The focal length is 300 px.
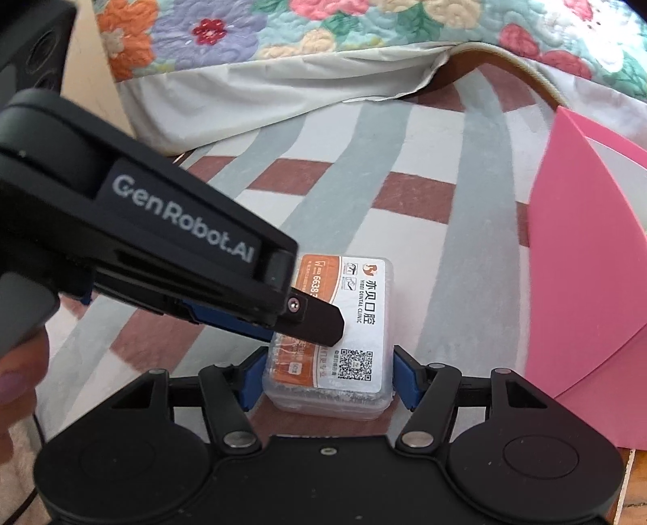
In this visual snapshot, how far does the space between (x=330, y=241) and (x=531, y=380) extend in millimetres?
174

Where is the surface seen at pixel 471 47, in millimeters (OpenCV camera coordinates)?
(162, -267, 231)

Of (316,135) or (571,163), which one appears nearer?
(571,163)

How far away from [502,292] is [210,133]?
41.8 cm

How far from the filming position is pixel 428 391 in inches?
3.10

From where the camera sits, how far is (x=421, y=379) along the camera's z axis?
9.7cm

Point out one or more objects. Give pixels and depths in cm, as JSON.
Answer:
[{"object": "pink box", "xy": [586, 282], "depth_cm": 9.7}, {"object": "floral quilt", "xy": [323, 28], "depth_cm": 28.8}]

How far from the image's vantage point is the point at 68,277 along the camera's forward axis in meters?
0.062

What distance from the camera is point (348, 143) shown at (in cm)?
33.6

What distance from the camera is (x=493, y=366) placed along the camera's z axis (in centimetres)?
15.5

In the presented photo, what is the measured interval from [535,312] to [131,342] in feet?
0.937

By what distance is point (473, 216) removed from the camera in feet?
0.784

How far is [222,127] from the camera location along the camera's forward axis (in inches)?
14.68

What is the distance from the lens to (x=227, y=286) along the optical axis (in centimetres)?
6.2

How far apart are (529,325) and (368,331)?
0.121 m

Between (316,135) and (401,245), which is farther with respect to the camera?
(316,135)

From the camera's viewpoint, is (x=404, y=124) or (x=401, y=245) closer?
(x=401, y=245)

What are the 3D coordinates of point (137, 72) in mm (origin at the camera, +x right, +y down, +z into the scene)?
(-289, -322, 302)
